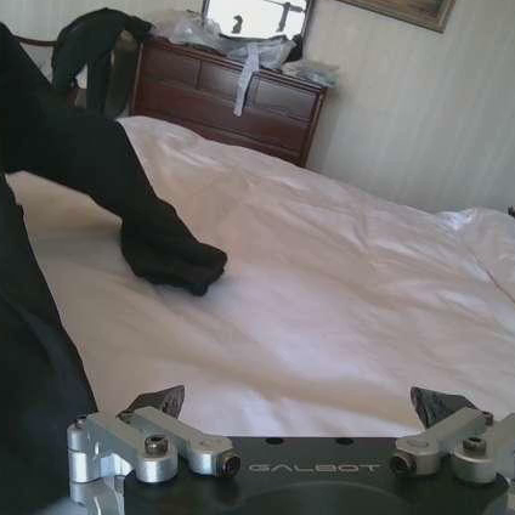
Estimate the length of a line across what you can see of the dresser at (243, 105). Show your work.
Real size ≈ 114.1 cm
Edges: (138, 74), (315, 127)
Size in the image = √((315 − 138)² + (127 − 74)²) = 185 px
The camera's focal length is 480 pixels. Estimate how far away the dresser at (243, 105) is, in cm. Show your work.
Distance from the camera = focal length × real size / size in the image = 480 × 114.1 / 185 = 296.0 cm
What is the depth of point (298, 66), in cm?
285.4
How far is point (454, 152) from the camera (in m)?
3.330
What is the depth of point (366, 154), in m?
3.409
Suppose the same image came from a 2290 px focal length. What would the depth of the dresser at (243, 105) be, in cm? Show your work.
Distance from the camera = focal length × real size / size in the image = 2290 × 114.1 / 185 = 1412.4 cm
